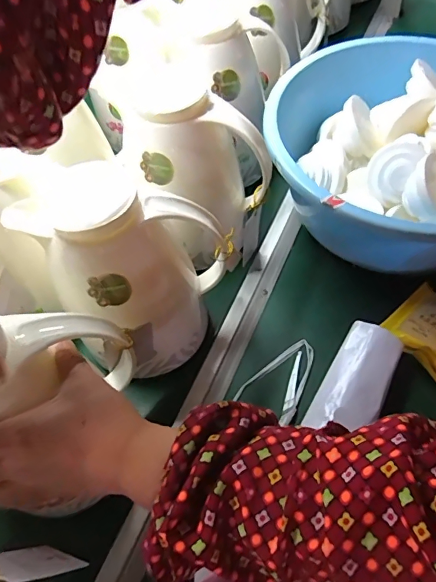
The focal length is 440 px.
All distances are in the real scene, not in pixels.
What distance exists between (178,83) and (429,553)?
0.58 meters

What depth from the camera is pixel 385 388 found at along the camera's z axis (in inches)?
18.10

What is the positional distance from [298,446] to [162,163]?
0.36 meters

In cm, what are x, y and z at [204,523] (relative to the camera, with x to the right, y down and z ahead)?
(-0.8, 13.4, 24.4)

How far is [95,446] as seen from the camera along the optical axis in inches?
12.14

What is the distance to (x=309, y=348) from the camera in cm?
53.4

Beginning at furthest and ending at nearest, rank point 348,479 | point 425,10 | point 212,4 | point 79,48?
point 425,10, point 212,4, point 79,48, point 348,479

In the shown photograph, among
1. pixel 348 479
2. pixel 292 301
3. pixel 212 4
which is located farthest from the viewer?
pixel 212 4

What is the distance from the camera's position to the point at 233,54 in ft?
1.97

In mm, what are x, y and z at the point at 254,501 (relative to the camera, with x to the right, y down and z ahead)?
(21, 121, 242)

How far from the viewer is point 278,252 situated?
63.3 centimetres

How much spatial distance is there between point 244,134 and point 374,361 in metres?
0.30

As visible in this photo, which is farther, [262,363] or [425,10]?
[425,10]

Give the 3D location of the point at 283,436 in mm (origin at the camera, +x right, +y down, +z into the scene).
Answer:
(41, 92, 268)

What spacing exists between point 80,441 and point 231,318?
0.30 meters

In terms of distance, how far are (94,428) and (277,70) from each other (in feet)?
2.03

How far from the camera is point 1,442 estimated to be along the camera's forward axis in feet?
1.02

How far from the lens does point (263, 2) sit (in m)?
0.70

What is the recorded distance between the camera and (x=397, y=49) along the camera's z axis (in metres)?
0.70

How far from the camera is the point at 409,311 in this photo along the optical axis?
19.94 inches

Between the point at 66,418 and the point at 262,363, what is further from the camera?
the point at 262,363

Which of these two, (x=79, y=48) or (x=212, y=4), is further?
(x=212, y=4)

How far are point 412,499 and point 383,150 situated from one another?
19.27 inches
